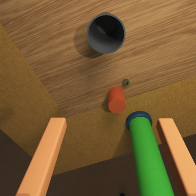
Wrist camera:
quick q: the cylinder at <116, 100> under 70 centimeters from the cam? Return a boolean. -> True
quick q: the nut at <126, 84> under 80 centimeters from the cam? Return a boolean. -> True
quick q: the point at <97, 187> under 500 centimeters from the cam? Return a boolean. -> True
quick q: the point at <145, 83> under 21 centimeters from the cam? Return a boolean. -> False
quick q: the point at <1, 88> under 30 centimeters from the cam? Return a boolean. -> False
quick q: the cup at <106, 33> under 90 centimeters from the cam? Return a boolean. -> True
